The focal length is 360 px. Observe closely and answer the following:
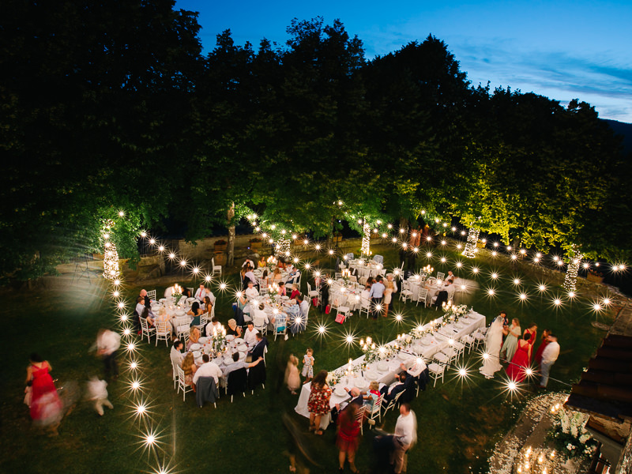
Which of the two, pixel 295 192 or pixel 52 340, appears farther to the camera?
pixel 295 192

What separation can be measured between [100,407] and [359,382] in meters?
6.71

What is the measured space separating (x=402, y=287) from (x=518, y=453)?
9.31 metres

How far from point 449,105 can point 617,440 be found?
21107 mm

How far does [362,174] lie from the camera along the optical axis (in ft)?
59.8

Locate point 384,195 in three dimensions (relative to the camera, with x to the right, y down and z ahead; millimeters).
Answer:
(3833, -2322, 20343)

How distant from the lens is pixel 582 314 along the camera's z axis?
1664 cm

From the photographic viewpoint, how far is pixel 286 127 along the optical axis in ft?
55.1

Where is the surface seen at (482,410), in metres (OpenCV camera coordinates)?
(4.71, 4.92, 10.23)

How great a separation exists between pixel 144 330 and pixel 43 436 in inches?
180

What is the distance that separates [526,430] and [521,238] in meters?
12.7

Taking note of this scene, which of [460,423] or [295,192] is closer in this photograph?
[460,423]

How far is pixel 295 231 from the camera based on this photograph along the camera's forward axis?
21.0 m

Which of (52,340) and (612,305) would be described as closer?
(52,340)

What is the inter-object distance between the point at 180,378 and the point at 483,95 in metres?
22.2

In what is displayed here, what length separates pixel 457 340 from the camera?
12.5 meters

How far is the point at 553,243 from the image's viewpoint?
60.1ft

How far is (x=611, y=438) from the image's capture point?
421 centimetres

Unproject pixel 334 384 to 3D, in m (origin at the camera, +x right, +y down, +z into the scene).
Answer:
(0.49, 3.86, 9.53)

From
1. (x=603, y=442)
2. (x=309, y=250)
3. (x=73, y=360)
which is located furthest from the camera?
(x=309, y=250)

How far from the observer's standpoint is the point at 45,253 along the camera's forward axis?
13.1 metres

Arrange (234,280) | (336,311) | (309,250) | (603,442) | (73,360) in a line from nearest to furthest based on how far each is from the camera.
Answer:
(603,442) < (73,360) < (336,311) < (234,280) < (309,250)

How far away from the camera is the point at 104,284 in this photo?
57.4 feet
